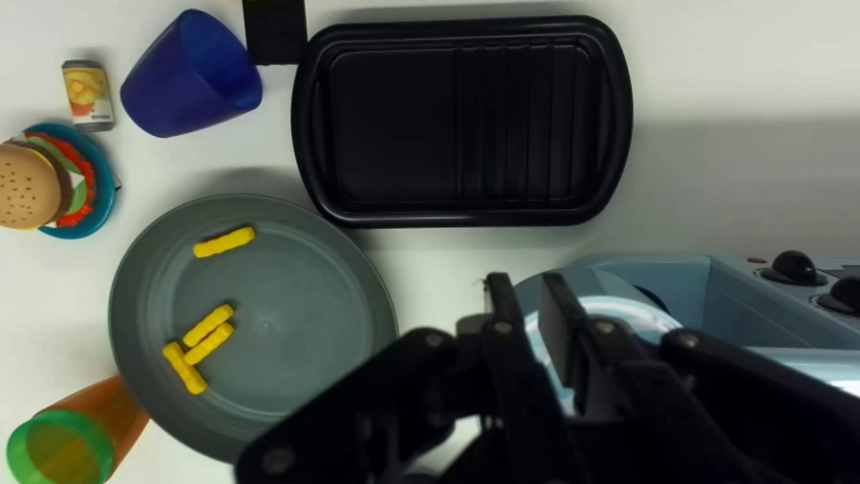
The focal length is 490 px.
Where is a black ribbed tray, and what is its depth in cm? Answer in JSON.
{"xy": [396, 121], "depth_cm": 39.3}
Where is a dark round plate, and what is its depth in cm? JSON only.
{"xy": [315, 302], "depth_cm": 44.5}
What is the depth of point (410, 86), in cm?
38.3
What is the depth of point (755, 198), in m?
0.399
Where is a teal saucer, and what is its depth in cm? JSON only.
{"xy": [101, 177], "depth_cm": 41.5}
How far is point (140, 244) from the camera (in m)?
0.416
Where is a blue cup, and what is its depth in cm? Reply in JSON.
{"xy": [181, 81], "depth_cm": 33.8}
